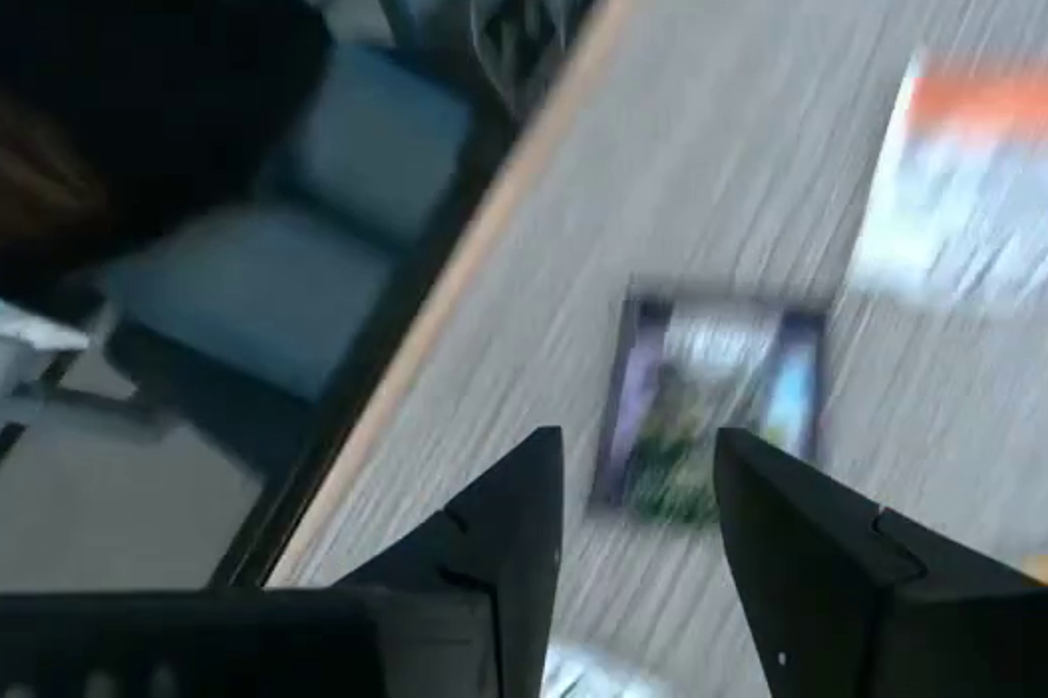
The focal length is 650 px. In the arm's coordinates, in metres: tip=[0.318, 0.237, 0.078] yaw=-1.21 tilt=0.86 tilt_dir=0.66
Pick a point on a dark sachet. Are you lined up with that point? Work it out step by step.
Dark sachet: at (706, 404)
Going straight down, the gripper lands at: (724, 530)
Offset right in the picture: about -0.002 m
Offset up in the picture: about 0.037 m
Picture right, in the arm's axes = (cos(yaw), sin(yaw)) = (cos(-1.21), sin(-1.21)) = (0.353, -0.936)
Picture up, in the arm's axes = (-sin(yaw), cos(yaw)) = (0.936, 0.353)
Move = offset right * picture right + offset up * picture up = -0.002 * (0.353, -0.936) + 0.037 * (0.936, 0.353) = (0.034, 0.015) m
Target = tip + move = (0.318, 0.237) + (0.034, 0.015) = (0.352, 0.252) m
Length of the move = sqrt(0.034^2 + 0.015^2) = 0.037 m
Lined up (within 0.02 m)? 0.037 >= 0.02, so no
